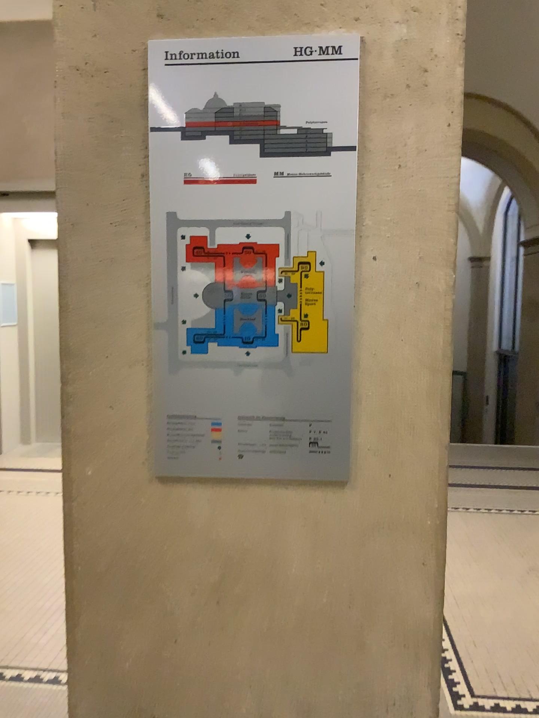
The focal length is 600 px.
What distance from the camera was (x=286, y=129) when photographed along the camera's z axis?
1196mm

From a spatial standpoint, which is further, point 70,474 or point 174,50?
point 70,474

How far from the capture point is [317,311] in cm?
122

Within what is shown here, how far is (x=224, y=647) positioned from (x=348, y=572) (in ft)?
1.06

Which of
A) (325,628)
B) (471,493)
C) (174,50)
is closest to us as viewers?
(174,50)

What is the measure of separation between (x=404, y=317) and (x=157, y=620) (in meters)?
0.85

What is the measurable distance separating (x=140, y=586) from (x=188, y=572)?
4.4 inches

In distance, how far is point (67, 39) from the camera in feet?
4.04

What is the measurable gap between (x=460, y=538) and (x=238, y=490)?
3.10m

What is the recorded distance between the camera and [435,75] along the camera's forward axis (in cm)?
118

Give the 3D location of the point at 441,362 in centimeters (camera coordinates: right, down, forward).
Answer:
(35, 2, 122)

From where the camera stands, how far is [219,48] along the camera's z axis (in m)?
1.19

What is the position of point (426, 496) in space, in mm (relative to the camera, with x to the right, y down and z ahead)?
(330, 303, 1246)

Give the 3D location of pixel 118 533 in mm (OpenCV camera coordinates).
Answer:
(-329, 397, 1306)

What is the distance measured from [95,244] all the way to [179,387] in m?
0.35

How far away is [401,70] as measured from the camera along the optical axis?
118 centimetres

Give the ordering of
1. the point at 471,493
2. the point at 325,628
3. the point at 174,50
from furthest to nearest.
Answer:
the point at 471,493, the point at 325,628, the point at 174,50

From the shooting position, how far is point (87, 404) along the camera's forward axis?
4.24ft

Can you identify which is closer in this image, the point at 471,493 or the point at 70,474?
the point at 70,474

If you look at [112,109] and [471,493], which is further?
[471,493]

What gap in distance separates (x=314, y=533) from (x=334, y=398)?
0.29 meters

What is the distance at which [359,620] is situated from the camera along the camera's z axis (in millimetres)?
1279

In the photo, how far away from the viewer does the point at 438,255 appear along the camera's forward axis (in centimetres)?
120
